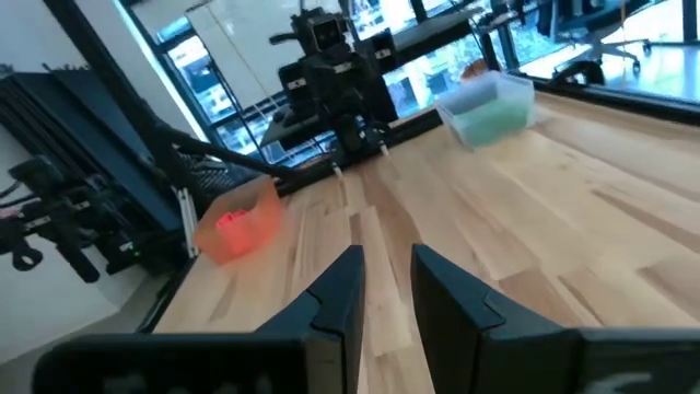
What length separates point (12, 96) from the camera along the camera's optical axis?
2.182 metres

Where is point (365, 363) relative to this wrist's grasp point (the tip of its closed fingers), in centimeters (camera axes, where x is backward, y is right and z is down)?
(-19.6, -0.2, 12.5)

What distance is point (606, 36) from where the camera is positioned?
2.812m

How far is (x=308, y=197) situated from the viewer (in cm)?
71.0

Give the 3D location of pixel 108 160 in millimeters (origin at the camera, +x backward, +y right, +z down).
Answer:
(-2561, -1803, -274)

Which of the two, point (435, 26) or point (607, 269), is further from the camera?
point (435, 26)

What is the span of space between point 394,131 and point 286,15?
8.599ft

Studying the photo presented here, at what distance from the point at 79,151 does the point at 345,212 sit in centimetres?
262.6

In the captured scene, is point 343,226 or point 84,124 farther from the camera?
point 84,124

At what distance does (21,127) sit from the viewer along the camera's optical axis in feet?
7.280

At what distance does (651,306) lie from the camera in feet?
0.799

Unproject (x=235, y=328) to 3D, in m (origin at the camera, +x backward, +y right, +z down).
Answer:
(-0.432, -0.147, 0.160)

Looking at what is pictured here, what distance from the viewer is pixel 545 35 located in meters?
3.048

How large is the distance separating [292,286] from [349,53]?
0.364 metres

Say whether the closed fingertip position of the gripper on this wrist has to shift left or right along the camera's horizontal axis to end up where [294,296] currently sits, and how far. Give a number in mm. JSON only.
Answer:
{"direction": "left", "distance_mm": 87}

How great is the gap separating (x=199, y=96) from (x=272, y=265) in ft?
11.195

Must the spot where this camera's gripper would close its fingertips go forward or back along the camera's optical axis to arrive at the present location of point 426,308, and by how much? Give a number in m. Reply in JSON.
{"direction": "back", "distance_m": 0.023}

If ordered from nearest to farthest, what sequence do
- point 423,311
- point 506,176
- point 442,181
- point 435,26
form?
point 423,311 < point 506,176 < point 442,181 < point 435,26

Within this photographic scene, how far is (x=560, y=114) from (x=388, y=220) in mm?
322

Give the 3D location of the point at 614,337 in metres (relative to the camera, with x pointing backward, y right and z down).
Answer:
(-0.035, 0.026, 0.014)

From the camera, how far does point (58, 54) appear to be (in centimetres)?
261.8

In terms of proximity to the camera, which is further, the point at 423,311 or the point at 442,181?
the point at 442,181

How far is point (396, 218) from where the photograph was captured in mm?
497

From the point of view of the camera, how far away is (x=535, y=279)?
0.306m

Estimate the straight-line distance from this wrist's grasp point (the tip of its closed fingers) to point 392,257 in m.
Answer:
0.316

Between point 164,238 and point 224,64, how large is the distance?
8.819ft

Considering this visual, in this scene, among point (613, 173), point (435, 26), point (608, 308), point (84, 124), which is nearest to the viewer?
point (608, 308)
